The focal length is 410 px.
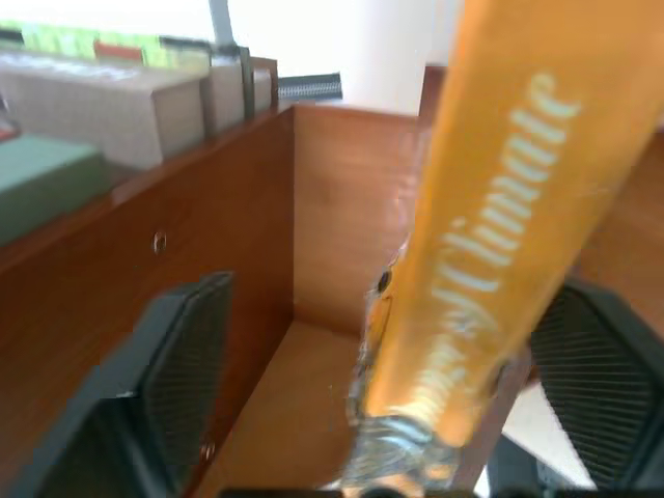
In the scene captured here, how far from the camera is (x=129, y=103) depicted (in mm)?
158

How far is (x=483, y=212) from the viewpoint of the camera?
0.207ft

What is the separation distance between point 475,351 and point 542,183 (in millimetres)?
34

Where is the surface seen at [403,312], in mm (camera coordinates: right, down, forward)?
(13, 12, 76)

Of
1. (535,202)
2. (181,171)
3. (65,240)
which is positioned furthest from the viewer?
(181,171)

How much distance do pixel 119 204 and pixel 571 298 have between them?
0.136 metres

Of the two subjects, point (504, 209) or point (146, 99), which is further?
point (146, 99)

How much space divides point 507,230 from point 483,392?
0.115ft

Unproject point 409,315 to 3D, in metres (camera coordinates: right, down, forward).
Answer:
(0.014, 0.012, 0.076)

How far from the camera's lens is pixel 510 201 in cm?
6.1

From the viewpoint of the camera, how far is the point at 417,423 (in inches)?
3.34

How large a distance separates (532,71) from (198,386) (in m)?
0.077

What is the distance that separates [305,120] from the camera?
0.252 meters

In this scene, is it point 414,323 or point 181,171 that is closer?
point 414,323

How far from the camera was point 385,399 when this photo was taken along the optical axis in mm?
92

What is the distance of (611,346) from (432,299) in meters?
0.032

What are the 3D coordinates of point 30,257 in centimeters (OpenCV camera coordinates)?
(-8.3, 0.2, 11.1)

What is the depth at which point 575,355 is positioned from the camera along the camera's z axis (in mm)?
78

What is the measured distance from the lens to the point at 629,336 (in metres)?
0.069

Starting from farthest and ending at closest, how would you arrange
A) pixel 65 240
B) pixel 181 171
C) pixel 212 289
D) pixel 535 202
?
1. pixel 181 171
2. pixel 65 240
3. pixel 212 289
4. pixel 535 202

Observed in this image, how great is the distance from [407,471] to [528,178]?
0.218 feet

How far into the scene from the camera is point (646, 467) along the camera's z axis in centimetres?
6.2
